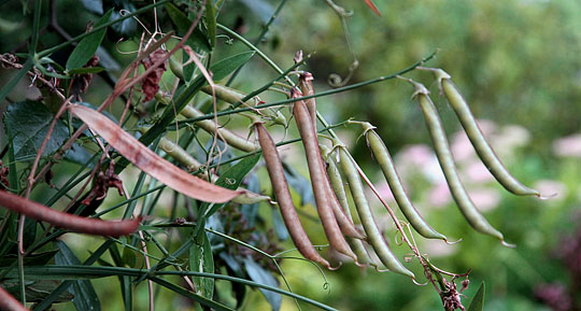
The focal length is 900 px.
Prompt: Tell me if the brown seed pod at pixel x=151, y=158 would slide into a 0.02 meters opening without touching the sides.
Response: Yes

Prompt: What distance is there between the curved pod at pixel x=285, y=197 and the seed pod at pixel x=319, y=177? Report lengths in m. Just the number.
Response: 0.018

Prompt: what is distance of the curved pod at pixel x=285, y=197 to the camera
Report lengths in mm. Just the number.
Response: 367

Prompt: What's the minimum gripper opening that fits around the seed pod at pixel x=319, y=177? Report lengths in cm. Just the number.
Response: 0.6

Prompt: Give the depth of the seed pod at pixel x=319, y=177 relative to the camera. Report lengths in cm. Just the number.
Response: 37.5

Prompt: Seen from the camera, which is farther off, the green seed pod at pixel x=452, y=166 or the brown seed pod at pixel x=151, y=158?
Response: green seed pod

